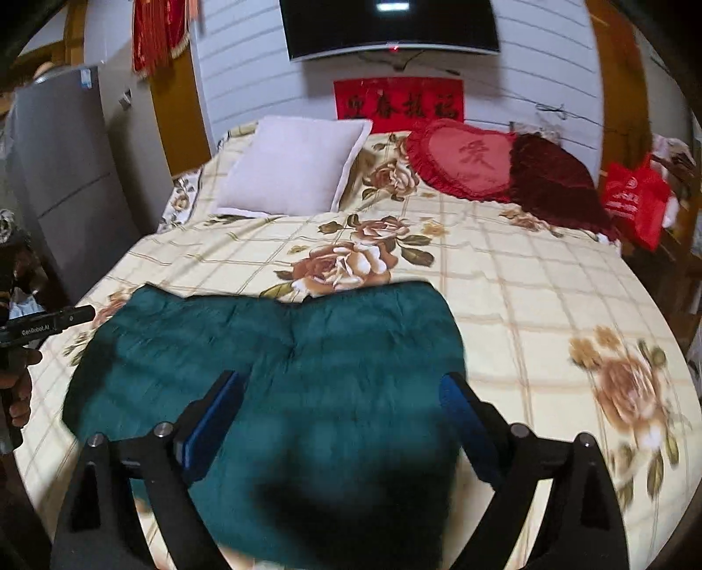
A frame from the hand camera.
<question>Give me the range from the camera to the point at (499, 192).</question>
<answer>about 70.7 cm</answer>
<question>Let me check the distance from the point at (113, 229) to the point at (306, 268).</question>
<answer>about 130.1 cm</answer>
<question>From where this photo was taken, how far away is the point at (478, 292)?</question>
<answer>about 35.3 cm</answer>
